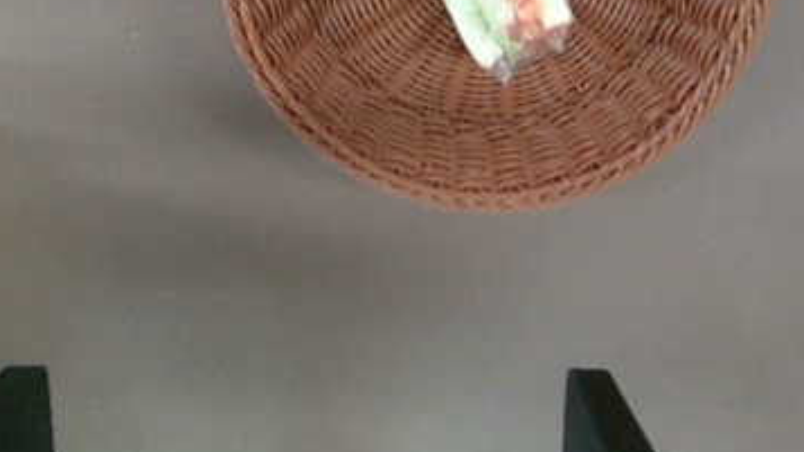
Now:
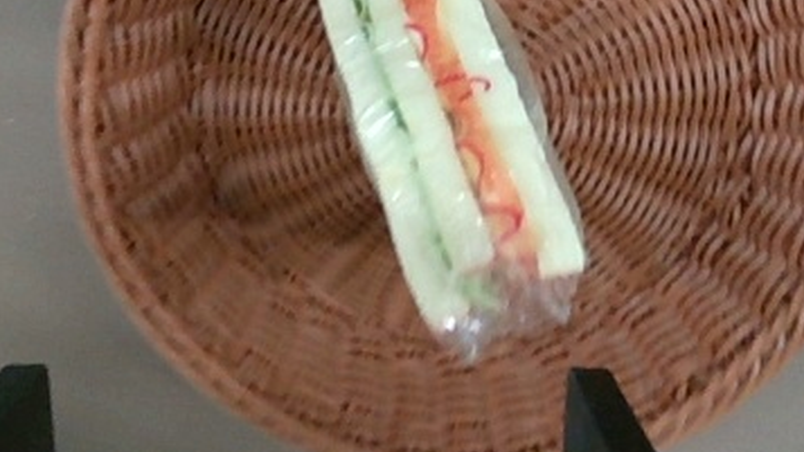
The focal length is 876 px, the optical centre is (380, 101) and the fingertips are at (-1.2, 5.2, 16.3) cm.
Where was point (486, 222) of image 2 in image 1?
out of view
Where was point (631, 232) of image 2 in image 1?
[611, 27]
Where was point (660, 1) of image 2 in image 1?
out of view
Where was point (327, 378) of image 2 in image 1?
[410, 147]
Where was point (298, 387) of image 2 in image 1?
[391, 153]
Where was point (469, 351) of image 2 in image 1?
[504, 76]
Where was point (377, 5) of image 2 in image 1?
out of view
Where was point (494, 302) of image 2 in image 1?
[517, 45]
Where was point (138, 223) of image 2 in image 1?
[274, 48]
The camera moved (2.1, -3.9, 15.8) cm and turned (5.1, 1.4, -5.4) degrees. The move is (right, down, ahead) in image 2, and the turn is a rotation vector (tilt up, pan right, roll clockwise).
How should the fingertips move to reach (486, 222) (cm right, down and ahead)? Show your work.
Same point in image 1: out of view, so can't triangulate
Depth by eye: about 23.9 cm
Right of the camera = (x - centre x) * depth / focal length = (486 - 380) * 23.9 / 876 = 2.9 cm
Down from the camera = (y - centre y) * depth / focal length = (222 - 101) * 23.9 / 876 = 3.3 cm
From the fingertips = (right, down, depth) - fingertips = (2.9, 3.3, 23.9) - (-1.2, 5.2, 16.3) = (4.1, -1.9, 7.6) cm
Between the fingers? no
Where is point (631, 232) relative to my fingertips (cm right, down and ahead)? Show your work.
Same point in image 1: (611, 27)
Lens distortion: small
With the camera's turn undone = (611, 27) rotated by (-5.1, -1.4, 5.4) degrees = (590, 126)
Shift in y = 126 - 232 = -106 px
Pixels from centre = 126 - 101 = 25 px
Depth = (focal length * move down - pixels from centre * move ahead) / shift = (876 * (-3.9) - 25 * 15.8) / (-106) = (-3416.4 - 395) / (-106) = -3811.4 / (-106) = 36.0 cm
Right of the camera = (x - centre x) * depth / focal length = (631 - 380) * 36.0 / 876 = 10.3 cm
Down from the camera = (y - centre y) * depth / focal length = (232 - 101) * 36.0 / 876 = 5.4 cm
From the fingertips = (right, down, depth) - fingertips = (10.3, 5.4, 36.0) - (-1.2, 5.2, 16.3) = (11.5, 0.2, 19.7) cm
Between the fingers? no
